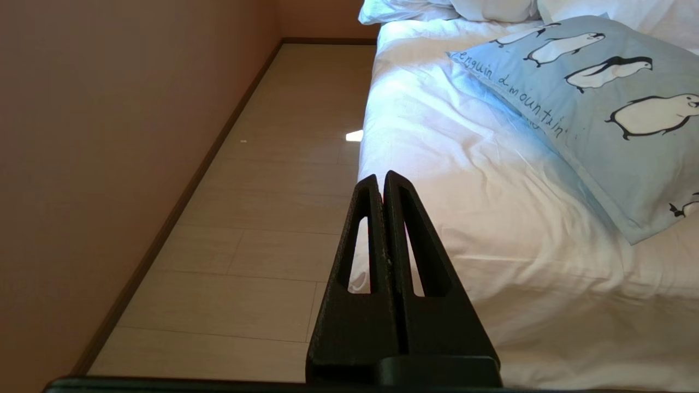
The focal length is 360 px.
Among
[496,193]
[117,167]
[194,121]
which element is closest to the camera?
[496,193]

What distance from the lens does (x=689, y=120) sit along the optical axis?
1.536 feet

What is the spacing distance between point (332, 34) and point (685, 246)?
2.516 meters

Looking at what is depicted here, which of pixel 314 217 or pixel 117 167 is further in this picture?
pixel 314 217

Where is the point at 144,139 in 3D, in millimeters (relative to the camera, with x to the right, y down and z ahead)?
(-665, -197, 1132)

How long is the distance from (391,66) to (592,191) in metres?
0.589

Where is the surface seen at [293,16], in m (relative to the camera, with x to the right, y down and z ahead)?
(-0.399, -1.303, 2.480)

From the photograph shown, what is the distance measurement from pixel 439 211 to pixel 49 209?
2.904 feet

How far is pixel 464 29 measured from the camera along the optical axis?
1.087 metres

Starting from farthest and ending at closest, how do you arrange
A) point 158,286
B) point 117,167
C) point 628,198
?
point 158,286 > point 117,167 > point 628,198

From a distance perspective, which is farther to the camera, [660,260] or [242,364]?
[242,364]

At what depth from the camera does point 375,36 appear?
2.577 m

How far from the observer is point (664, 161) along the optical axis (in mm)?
454

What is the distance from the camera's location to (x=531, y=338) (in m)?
0.558

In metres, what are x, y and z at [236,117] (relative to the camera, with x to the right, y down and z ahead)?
(-0.587, -0.429, 1.823)

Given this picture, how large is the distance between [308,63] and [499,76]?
1798 millimetres

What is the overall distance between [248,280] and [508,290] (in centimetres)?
84.6

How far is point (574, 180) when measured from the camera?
1.876 feet

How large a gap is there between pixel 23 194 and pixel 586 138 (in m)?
1.092

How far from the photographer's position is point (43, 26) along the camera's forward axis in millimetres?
786

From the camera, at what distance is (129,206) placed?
42.39 inches

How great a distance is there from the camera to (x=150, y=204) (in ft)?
3.853

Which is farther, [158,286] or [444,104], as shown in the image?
[158,286]
